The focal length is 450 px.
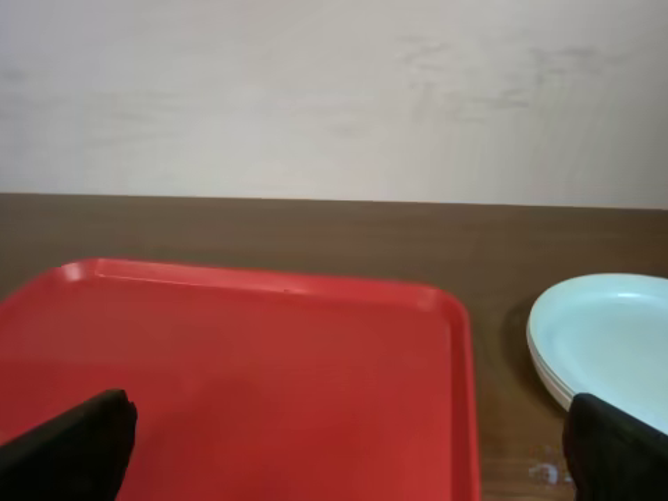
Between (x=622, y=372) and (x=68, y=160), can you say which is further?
(x=68, y=160)

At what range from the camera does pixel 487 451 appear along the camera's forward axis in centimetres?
27.4

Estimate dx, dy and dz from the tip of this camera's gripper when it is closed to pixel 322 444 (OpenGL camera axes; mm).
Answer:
(-10, -86, -185)

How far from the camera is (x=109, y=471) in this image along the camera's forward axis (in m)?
0.09

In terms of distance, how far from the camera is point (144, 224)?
0.58m

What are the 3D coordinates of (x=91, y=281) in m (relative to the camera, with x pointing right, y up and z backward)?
(-0.244, -0.031, -0.460)

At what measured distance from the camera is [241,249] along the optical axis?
1.691ft

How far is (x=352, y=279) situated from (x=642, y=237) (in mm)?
352

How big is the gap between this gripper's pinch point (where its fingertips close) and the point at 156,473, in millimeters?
225

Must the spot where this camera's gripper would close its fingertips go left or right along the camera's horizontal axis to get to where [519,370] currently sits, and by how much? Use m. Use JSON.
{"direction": "right", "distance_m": 0.137}

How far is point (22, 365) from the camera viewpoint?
1.173 ft

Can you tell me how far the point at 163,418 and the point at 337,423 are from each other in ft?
0.38

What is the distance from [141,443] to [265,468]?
0.273 feet

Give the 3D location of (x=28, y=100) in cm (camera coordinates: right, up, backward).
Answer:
(-42.0, 20.6, -62.7)

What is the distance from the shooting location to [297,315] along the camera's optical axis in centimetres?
39.6

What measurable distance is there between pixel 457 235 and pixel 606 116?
0.755 ft

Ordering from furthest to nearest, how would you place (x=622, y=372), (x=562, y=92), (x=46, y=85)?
(x=46, y=85)
(x=562, y=92)
(x=622, y=372)

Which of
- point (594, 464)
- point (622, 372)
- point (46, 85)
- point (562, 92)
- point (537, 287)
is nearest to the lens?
point (594, 464)

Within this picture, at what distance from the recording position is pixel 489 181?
0.59m

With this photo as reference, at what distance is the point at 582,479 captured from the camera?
0.09 meters

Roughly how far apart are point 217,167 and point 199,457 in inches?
17.27

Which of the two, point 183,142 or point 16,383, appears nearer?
point 16,383

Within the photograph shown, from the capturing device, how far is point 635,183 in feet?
1.83

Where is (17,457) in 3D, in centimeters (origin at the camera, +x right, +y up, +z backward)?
(-4.6, -3.0, -6.6)

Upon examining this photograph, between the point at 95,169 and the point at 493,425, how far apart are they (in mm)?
631

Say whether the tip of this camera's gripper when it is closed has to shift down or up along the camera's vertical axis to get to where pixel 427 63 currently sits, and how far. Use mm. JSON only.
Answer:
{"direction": "up", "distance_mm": 255}

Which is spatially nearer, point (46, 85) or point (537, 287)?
point (537, 287)
